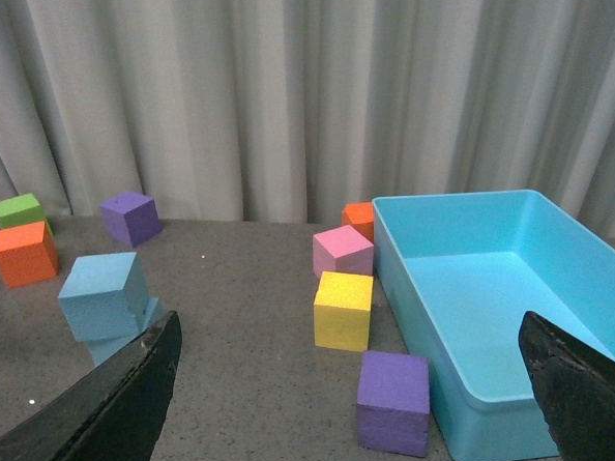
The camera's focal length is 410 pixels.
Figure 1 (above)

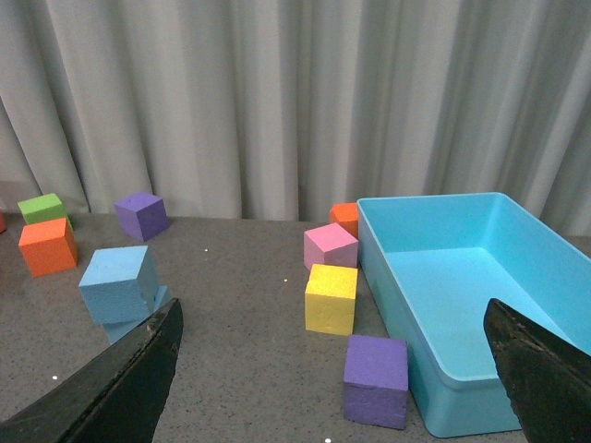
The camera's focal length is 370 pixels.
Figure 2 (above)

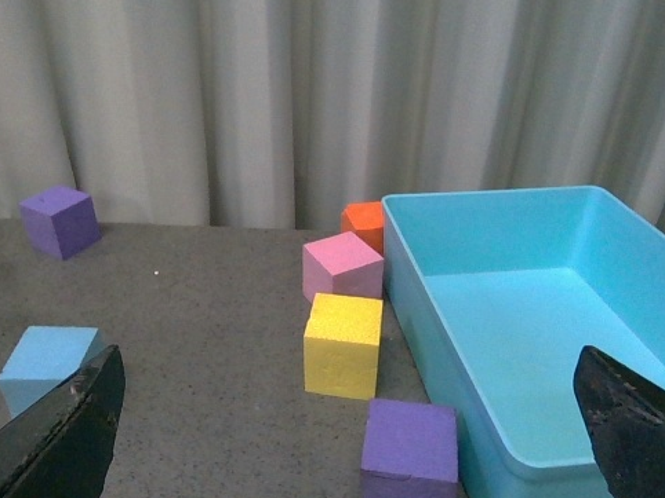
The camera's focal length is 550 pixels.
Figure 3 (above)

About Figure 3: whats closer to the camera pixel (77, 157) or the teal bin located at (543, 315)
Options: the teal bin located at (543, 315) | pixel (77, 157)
the teal bin located at (543, 315)
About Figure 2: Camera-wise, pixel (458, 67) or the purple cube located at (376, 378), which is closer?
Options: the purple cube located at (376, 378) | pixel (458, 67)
the purple cube located at (376, 378)
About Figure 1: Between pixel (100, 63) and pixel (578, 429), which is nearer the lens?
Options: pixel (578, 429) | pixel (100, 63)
pixel (578, 429)
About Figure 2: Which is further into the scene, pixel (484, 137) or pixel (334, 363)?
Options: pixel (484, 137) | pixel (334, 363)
pixel (484, 137)
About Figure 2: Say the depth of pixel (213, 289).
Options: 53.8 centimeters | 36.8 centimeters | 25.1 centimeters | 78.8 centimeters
53.8 centimeters
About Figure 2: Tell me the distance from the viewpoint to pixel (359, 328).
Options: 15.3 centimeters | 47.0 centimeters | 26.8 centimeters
47.0 centimeters
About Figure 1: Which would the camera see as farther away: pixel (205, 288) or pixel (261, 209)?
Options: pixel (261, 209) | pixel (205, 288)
pixel (261, 209)
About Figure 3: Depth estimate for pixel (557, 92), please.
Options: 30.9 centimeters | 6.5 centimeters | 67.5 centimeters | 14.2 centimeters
67.5 centimeters
